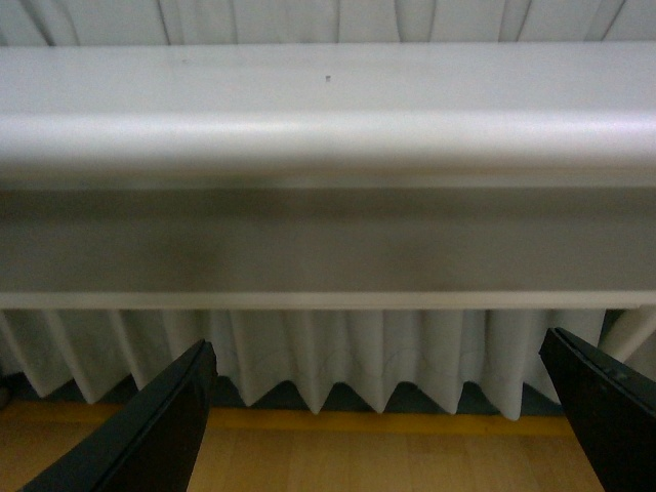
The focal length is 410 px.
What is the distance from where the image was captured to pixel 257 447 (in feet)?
2.61

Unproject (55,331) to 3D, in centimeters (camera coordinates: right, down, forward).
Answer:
(-53.3, 15.8, 79.0)

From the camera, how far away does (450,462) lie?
778 millimetres

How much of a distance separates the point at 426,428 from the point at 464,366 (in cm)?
14.7

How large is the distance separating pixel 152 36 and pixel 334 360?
2.093 feet

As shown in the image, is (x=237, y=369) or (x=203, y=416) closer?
(x=203, y=416)

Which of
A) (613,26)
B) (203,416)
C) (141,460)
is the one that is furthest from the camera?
(613,26)

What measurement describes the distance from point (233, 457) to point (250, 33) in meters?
0.73

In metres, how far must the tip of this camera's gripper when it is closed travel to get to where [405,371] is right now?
0.79

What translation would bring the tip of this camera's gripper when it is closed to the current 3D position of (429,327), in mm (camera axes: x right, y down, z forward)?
(194, 130, 710)

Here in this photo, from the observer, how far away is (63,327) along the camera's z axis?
2.610ft

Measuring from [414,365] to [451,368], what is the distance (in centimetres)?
7.4

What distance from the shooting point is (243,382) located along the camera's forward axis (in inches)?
32.34

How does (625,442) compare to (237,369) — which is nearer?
(625,442)

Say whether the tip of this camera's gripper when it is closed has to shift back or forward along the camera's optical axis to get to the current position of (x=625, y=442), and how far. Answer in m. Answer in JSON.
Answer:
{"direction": "back", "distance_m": 0.025}

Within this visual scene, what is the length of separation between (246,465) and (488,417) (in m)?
0.49

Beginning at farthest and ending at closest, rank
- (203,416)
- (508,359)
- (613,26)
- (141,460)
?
(508,359) > (613,26) > (203,416) > (141,460)

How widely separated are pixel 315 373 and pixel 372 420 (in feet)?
0.50

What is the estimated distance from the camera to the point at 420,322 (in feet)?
2.69

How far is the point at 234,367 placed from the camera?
0.82m

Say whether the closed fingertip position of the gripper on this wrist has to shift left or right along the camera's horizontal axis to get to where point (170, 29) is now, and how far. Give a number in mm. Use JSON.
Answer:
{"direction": "left", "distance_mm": 210}

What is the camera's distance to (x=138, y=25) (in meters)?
0.51

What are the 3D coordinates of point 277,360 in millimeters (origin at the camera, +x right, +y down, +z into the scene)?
(-105, 225, 838)

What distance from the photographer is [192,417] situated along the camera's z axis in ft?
0.28

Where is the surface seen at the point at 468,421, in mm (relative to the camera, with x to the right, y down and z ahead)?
(284, 346, 821)

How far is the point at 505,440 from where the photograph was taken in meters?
0.80

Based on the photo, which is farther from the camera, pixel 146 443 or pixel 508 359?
pixel 508 359
